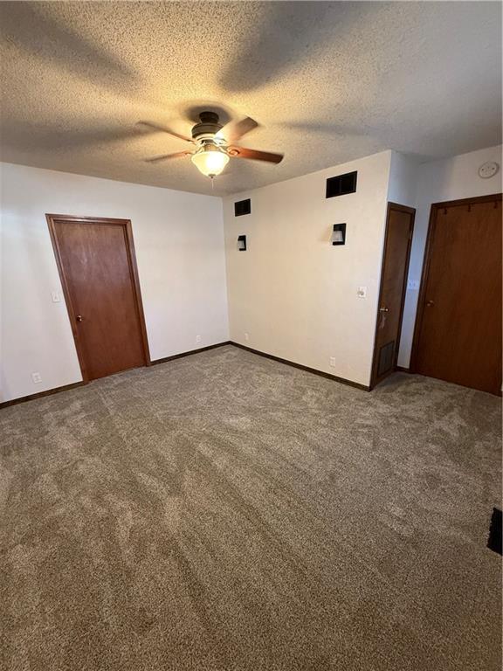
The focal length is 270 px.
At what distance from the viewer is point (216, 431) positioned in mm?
2529

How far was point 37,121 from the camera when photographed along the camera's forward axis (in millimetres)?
1897

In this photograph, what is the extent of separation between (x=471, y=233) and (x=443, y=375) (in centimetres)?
166

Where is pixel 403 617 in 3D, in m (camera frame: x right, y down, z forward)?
(0.68, 1.27, 1.20)

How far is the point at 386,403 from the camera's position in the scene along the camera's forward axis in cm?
288

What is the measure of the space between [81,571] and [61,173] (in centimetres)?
369

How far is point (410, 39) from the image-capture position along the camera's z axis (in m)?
1.26

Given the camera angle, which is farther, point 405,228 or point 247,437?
point 405,228

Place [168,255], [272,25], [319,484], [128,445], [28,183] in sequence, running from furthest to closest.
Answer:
[168,255], [28,183], [128,445], [319,484], [272,25]

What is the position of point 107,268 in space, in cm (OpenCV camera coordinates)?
(-191, -89, 353)

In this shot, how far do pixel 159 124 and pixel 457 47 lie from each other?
6.12 feet

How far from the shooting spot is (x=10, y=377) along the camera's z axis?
3000 mm

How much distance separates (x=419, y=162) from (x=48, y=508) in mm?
4651

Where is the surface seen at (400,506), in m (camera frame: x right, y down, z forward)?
(0.97, 1.11, 1.73)

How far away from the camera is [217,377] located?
12.0ft

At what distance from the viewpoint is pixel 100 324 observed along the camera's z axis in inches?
142

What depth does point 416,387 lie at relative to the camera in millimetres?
3193

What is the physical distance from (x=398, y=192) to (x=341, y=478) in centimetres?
286

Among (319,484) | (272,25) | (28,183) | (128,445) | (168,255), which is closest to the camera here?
(272,25)

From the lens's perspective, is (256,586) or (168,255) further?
(168,255)

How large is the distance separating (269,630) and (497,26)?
9.44 ft

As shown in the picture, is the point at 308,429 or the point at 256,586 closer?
the point at 256,586

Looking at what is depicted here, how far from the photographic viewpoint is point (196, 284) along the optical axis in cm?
441
